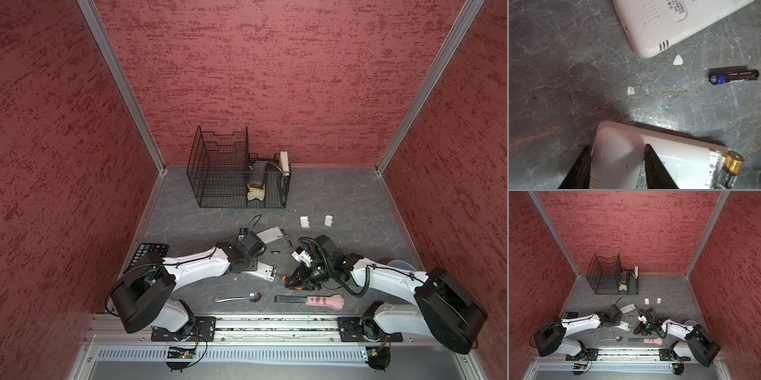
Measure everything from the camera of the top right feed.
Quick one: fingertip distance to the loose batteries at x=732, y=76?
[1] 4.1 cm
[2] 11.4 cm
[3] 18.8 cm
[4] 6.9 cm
[2]
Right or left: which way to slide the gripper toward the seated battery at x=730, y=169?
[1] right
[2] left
[1]
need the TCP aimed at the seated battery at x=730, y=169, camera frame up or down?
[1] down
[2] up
[1]
